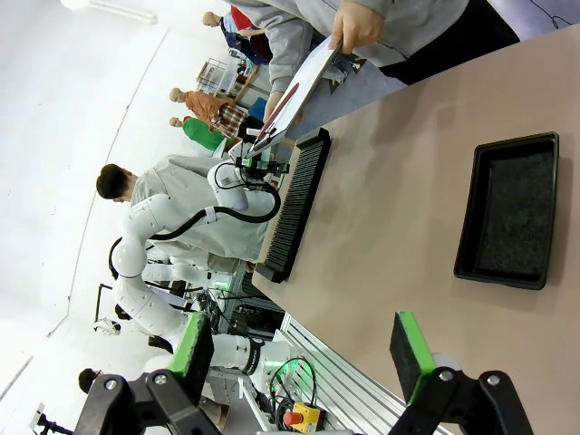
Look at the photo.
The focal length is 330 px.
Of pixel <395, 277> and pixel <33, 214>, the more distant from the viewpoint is pixel <33, 214>.
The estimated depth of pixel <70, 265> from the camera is 4.69 m.
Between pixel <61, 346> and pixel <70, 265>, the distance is 1.63 m.
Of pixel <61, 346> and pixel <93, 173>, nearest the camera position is pixel <61, 346>.
